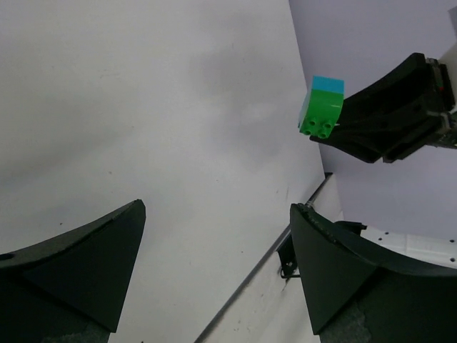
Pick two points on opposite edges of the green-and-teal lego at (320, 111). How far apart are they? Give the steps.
Real span: about 6.1 cm
Edge pixels: (314, 135), (329, 78)
Span in the image = sqrt((329 - 314)^2 + (135 - 78)^2) = 59 px
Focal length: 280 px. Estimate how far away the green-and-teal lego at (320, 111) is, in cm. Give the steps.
Distance from the camera = focal length * real span / span in the image = 280 * 6.1 / 59 = 28.9 cm
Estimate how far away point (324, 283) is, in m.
0.10
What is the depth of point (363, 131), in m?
0.29
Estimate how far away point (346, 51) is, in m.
0.69
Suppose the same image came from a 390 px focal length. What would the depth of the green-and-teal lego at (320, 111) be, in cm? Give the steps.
Distance from the camera = focal length * real span / span in the image = 390 * 6.1 / 59 = 40.3 cm
